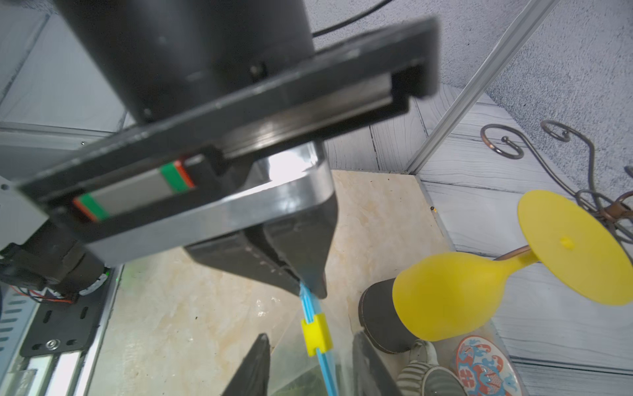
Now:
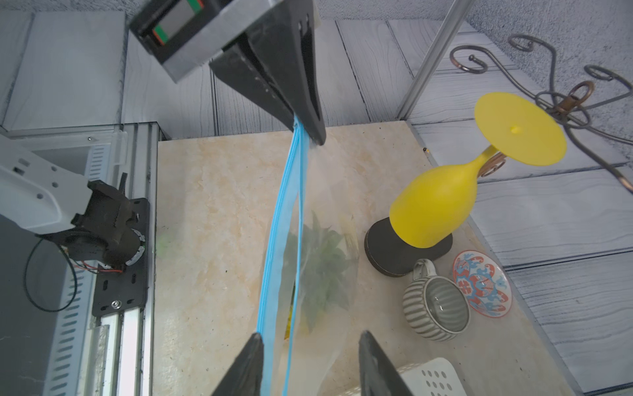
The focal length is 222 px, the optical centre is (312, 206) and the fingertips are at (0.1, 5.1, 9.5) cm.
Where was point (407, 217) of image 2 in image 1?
[416, 305]
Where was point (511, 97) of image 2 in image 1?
[560, 199]
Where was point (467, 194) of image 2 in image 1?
[493, 296]
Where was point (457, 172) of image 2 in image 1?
[487, 273]
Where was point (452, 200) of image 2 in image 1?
[475, 299]
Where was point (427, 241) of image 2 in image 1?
[435, 335]
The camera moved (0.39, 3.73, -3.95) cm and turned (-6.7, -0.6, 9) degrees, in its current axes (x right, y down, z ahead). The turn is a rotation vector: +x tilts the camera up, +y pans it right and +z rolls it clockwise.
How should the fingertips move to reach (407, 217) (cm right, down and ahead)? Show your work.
Same point in image 1: (416, 305)
Lens distortion: small, but non-square pixels can throw off triangulation
Depth ~ 28.6 cm
Right of the camera = (x - centre x) * depth / focal length = (407 - 312) * 28.6 / 222 = 12.2 cm
Down from the camera = (y - centre y) * depth / focal length = (217 - 206) * 28.6 / 222 = 1.4 cm
From the fingertips = (right, down, depth) - fingertips = (12.2, 1.4, 28.6) - (0.1, 5.1, 9.5) = (12.1, -3.7, 19.1) cm
Would the fingertips close on that exact spot? no
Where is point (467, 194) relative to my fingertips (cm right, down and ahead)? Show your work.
Same point in image 1: (493, 296)
Lens distortion: small, but non-square pixels can throw off triangulation
Depth ~ 23.9 cm
Right of the camera = (x - centre x) * depth / focal length = (467 - 312) * 23.9 / 222 = 16.7 cm
Down from the camera = (y - centre y) * depth / focal length = (194 - 206) * 23.9 / 222 = -1.3 cm
From the fingertips = (right, down, depth) - fingertips = (16.7, -1.3, 23.9) - (0.1, 5.1, 9.5) = (16.6, -6.4, 14.4) cm
Would the fingertips close on that exact spot? no
